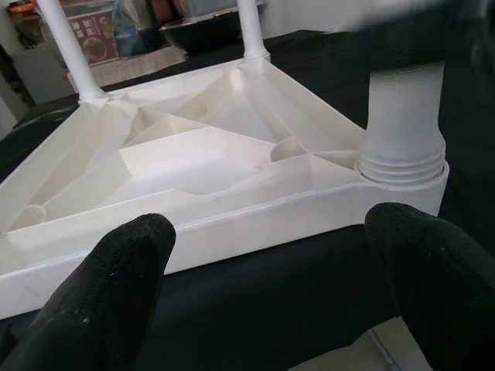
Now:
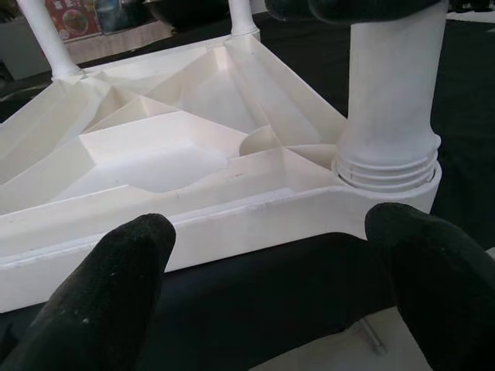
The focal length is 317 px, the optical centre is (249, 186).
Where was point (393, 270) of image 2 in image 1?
on the gripper
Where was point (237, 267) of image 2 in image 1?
[266, 266]
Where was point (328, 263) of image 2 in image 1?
[349, 264]
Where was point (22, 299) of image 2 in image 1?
hidden
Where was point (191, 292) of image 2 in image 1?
[224, 289]
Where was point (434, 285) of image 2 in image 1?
on the gripper
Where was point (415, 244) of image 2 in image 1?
on the gripper
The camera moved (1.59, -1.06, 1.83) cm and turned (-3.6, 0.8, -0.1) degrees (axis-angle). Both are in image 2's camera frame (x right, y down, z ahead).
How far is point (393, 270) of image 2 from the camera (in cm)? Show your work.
Same point in image 1: it moves with the camera, so can't triangulate
Depth by eye: about 8.5 cm
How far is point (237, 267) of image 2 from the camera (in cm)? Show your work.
Same point in image 1: (266, 266)
Lens distortion: small
With the camera's turn undone = (266, 266) rotated by (3.6, -0.8, 0.1) degrees = (261, 245)
Disparity in x = 261 - 237 = 24 px
Pixels from centre = 261 - 249 = 12 px
Depth = (focal length * move right - pixels from centre * move ahead) / disparity = (317 * 1.59 - 12 * 1.83) / 24 = (504.03 - 21.96) / 24 = 482.07 / 24 = 20.1 cm
